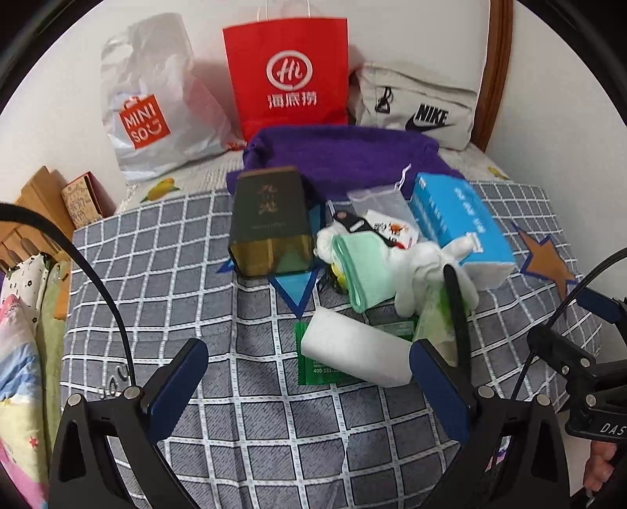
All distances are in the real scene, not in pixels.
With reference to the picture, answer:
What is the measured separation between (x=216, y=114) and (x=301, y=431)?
518 millimetres

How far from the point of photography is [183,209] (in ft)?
1.02

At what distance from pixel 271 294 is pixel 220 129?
373 millimetres

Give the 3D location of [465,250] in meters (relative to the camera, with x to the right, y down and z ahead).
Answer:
(0.143, -0.020, 0.187)

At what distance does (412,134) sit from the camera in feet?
1.36

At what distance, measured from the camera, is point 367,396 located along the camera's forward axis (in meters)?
0.18

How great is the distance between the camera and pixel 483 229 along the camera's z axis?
215 millimetres

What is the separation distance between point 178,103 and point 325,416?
478mm

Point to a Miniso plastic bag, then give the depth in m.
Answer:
(153, 106), 0.267 m

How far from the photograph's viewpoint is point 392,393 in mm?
185

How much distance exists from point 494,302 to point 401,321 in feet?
0.44

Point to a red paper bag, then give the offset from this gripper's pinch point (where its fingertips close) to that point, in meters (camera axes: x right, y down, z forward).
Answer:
(290, 74), offset (-0.035, -0.406, 0.209)

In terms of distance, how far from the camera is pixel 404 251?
194 mm

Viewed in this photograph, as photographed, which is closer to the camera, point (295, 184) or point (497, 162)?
point (295, 184)

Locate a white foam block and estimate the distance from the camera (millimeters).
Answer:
[353,349], 153 millimeters

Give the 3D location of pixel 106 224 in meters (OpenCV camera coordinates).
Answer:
(-0.344, -0.081, 0.294)

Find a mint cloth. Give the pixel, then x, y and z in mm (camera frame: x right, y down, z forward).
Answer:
(365, 266), at (48, -5, 203)

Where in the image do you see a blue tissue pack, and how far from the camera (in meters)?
[463,223], 0.222 meters

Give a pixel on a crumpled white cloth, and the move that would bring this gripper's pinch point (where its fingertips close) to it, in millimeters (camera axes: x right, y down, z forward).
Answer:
(423, 270), offset (103, -36, 68)

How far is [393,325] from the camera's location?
213mm

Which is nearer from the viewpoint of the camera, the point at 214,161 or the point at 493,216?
the point at 493,216

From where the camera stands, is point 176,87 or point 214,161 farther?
point 214,161

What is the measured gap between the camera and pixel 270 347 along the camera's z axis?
0.21 metres
